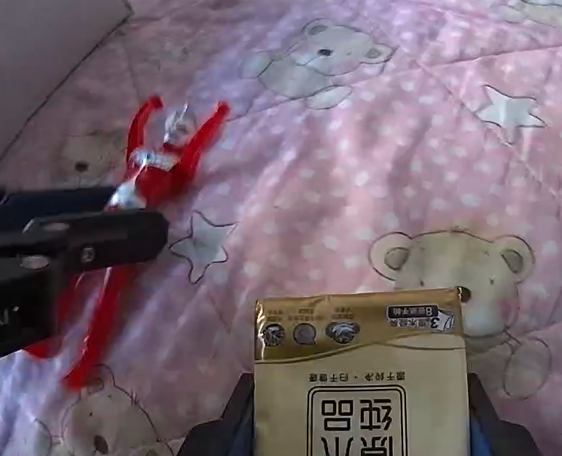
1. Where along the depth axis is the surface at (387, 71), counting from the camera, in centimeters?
19cm.
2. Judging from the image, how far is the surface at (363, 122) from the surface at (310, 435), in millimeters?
121mm.
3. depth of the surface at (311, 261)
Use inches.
6in.
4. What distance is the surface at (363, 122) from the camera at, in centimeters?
17cm.
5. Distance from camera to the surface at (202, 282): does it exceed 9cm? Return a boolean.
True
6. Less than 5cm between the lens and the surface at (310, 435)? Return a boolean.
False
